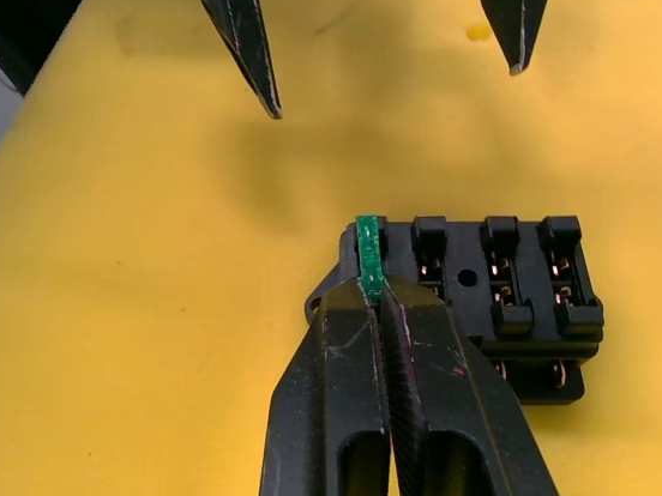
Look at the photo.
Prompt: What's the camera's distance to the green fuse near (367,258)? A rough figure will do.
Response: 102 millimeters

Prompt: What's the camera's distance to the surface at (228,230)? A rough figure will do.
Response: 156 millimeters

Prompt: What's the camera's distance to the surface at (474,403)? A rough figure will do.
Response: 62 millimeters

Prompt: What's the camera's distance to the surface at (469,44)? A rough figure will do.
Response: 198 millimeters

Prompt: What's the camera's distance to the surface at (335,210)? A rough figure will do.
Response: 159 millimeters

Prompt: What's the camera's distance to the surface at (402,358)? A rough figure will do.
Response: 69 millimeters

